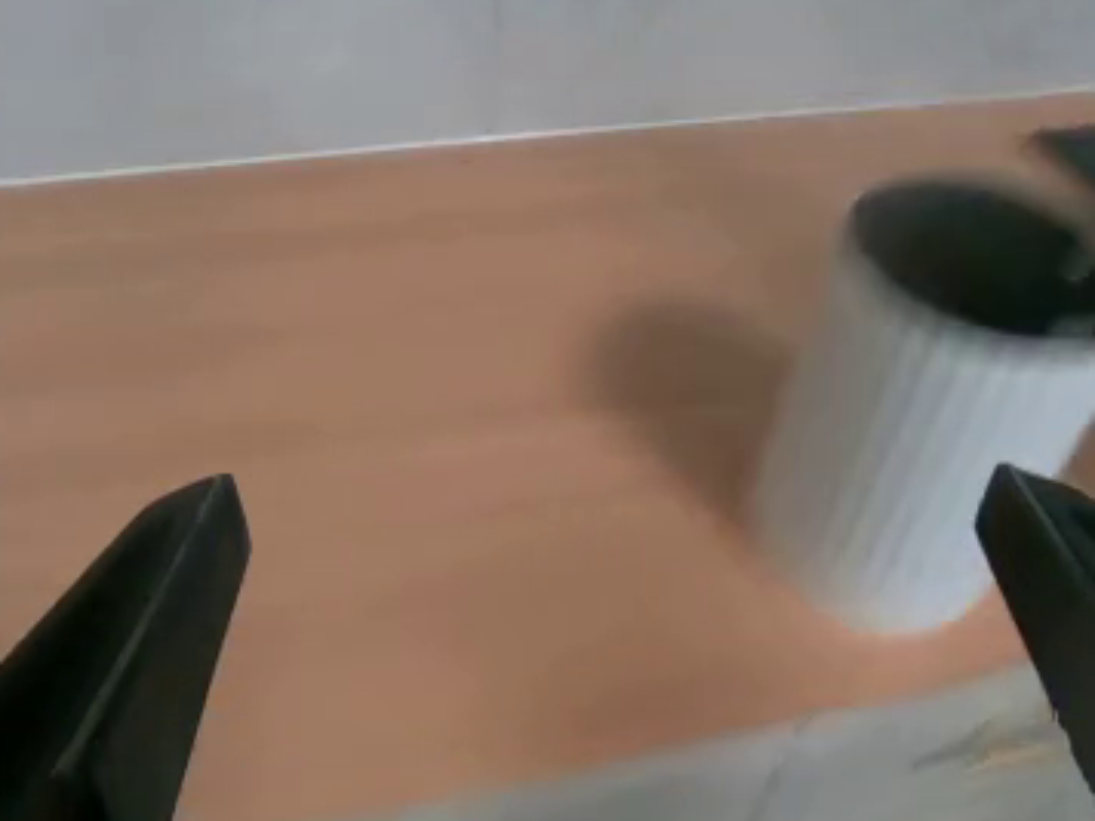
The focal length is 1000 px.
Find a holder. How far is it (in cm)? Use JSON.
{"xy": [936, 444], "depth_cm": 44.0}
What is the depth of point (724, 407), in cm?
65.0
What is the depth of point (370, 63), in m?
0.793
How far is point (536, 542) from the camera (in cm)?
57.3
